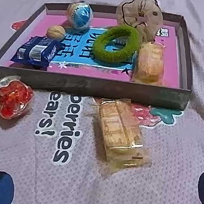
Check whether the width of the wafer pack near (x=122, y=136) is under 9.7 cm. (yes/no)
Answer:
yes
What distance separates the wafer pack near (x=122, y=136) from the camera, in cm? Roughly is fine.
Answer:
23 cm
